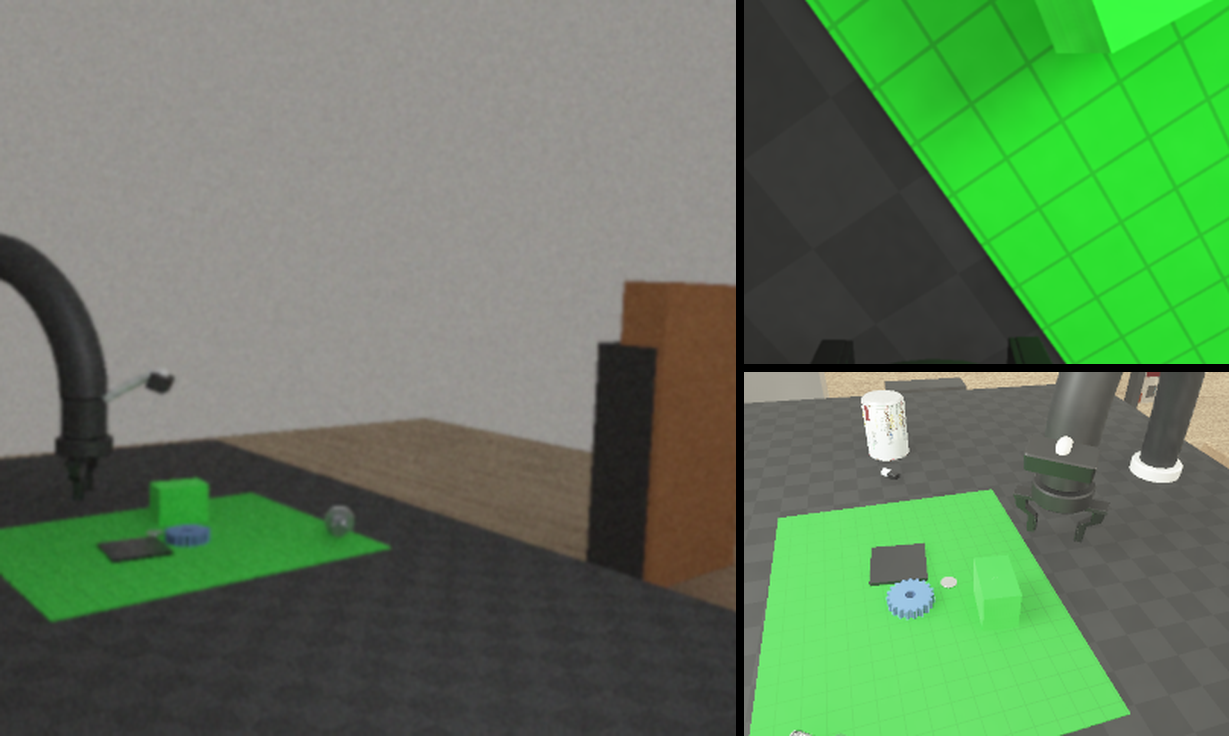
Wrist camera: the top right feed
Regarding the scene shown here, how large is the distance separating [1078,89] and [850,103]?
76mm

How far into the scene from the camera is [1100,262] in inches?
7.52

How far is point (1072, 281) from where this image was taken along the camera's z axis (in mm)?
192

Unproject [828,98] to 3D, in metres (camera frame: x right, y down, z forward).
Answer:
(-0.053, -0.028, 0.166)

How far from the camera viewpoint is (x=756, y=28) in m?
0.16

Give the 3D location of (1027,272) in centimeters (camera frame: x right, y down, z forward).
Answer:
(1.5, 3.5, 18.8)

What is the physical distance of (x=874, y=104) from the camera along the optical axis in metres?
0.17

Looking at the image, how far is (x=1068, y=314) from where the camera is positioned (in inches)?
7.68

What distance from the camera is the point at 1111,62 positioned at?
0.17 meters

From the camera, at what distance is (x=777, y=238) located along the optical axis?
0.573ft

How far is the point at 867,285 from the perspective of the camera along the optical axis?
18.4 cm

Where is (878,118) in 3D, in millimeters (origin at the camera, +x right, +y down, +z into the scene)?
(-37, -21, 169)

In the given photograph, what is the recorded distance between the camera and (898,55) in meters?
0.16
